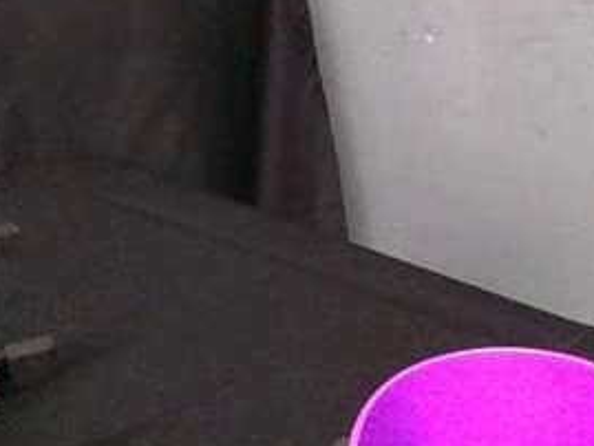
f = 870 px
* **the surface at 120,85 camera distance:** 91 cm
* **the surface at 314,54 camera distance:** 98 cm
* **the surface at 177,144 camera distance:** 95 cm
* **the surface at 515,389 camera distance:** 16 cm
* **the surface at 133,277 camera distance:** 66 cm
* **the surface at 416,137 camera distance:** 97 cm
